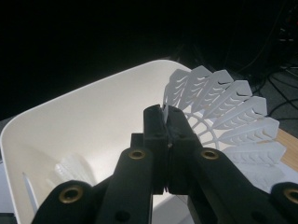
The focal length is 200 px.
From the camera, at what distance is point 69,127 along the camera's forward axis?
0.295m

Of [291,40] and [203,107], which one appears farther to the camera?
[291,40]

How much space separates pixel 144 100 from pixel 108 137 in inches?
3.59

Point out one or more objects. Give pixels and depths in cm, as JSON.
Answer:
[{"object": "white plastic bin", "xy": [84, 112], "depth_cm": 29.8}, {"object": "white shuttlecock", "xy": [228, 121], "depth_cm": 16.1}]

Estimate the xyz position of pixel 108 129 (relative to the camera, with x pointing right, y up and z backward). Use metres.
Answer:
(-0.070, -0.030, -0.347)

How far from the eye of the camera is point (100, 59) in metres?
1.250

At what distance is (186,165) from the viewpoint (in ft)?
0.254

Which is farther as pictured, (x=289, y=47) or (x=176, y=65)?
(x=289, y=47)

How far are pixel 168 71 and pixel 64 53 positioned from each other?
955 mm

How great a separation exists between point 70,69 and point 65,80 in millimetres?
78

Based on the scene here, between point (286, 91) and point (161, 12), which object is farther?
point (286, 91)

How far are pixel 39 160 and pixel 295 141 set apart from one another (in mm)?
472

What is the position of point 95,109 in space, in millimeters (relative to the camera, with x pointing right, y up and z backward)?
(-82, 4, -308)

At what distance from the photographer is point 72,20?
1.028 metres

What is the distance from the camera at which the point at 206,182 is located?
6.1cm

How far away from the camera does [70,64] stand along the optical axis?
1.159 m

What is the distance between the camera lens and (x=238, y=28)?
1253 mm

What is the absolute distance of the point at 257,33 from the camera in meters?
1.203
